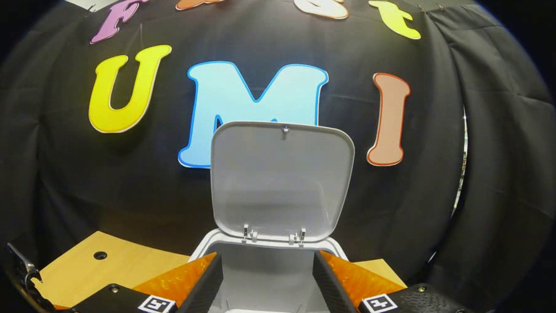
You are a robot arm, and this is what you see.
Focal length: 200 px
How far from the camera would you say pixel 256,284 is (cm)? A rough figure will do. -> Its depth is about 27 cm.
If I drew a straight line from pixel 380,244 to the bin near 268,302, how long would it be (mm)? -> Straight line: 449 mm.
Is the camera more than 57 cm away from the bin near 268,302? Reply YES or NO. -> NO
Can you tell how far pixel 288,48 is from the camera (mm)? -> 418 mm from the camera.
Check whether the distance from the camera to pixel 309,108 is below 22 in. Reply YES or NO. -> YES
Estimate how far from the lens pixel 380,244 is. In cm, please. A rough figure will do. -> I'd estimate 56 cm.
